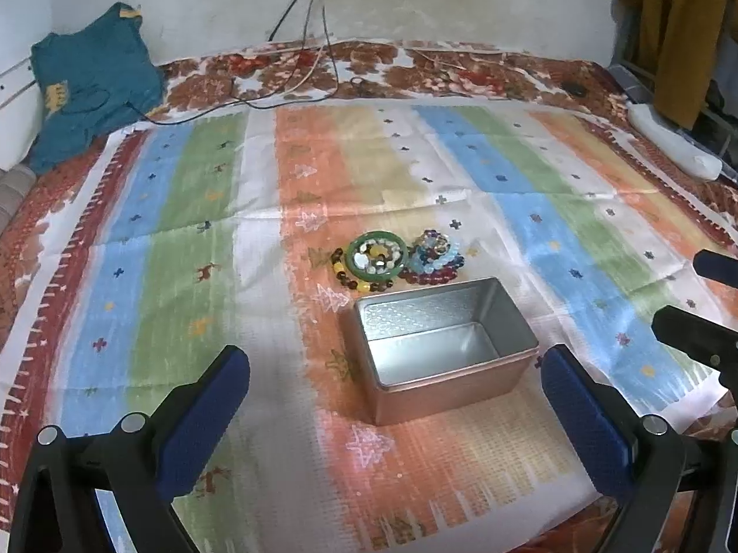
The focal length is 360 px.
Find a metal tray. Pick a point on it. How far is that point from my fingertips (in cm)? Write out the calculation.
Where the fingertips would meet: at (395, 343), depth: about 13.1 cm
Metal tray: at (452, 345), depth: about 34.7 cm
Forward = object depth - fingertip depth = 34.7 - 13.1 = 21.6 cm
Right of the fingertips: about 5.7 cm
Down from the fingertips: about 6.1 cm
Straight-line distance = sqrt(forward^2 + right^2 + down^2) = sqrt(21.6^2 + 5.7^2 + 6.1^2) = 23.2 cm
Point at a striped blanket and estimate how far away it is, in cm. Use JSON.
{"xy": [196, 240], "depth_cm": 41.3}
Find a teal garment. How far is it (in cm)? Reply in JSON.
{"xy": [121, 79], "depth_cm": 66.1}
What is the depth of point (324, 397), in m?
0.288
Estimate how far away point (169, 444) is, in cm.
6.1
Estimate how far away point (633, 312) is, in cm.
40.1
